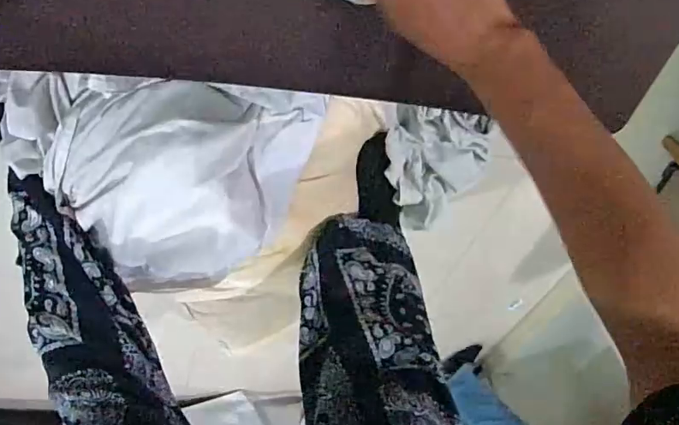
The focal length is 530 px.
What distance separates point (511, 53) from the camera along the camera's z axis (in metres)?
0.30

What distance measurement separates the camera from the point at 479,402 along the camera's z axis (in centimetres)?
157.5

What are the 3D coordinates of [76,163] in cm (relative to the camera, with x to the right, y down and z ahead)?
(-30.5, -5.5, 55.6)

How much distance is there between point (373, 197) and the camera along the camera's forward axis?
911 mm

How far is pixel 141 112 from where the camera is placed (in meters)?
0.54

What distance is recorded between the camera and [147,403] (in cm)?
52.1

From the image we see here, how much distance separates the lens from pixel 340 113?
0.68 metres

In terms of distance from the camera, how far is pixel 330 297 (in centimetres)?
81.3

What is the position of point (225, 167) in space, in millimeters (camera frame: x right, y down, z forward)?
(-127, -51, 579)

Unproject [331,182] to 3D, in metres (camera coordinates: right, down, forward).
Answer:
(-0.012, -0.044, 0.779)

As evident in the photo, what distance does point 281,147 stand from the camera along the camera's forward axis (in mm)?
634

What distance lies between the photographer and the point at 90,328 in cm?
54.6
